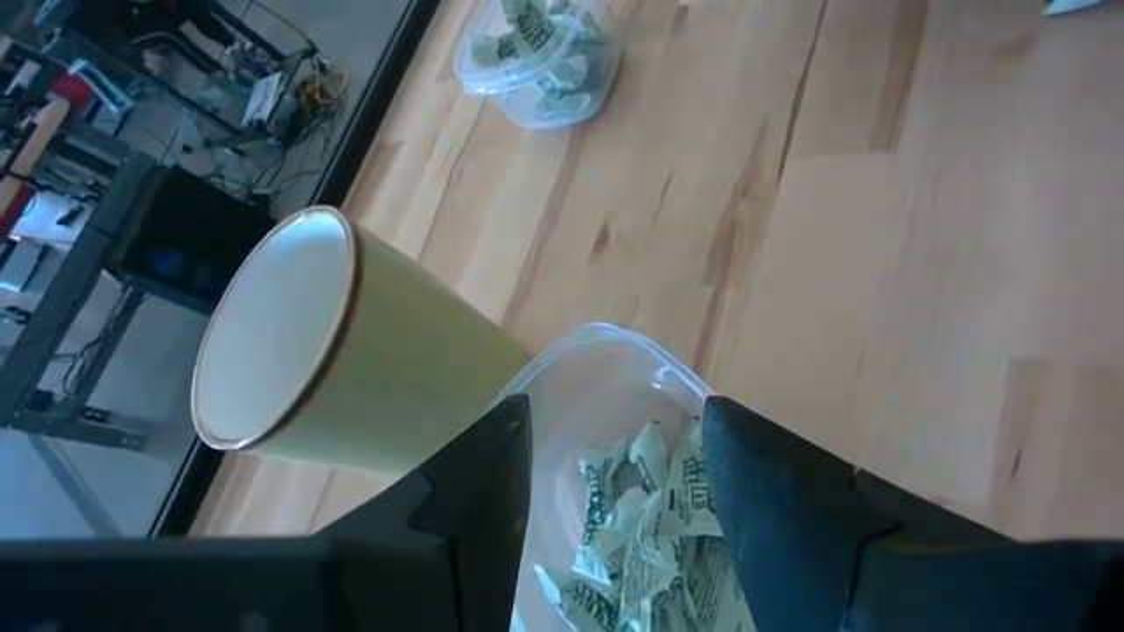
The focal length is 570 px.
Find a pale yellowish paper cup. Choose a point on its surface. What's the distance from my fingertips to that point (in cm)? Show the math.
Where the fingertips would meet: pixel (619, 421), depth: about 11.0 cm
Pale yellowish paper cup: pixel (353, 367), depth: about 18.5 cm
Forward = object depth - fingertip depth = 18.5 - 11.0 = 7.5 cm
Right of the fingertips: about -8.0 cm
Down from the fingertips: about -0.4 cm
Straight-line distance = sqrt(forward^2 + right^2 + down^2) = sqrt(7.5^2 + (-8.0)^2 + (-0.4)^2) = 11.0 cm
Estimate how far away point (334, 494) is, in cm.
33.2
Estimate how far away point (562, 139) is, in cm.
33.9
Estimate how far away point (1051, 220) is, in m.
0.182
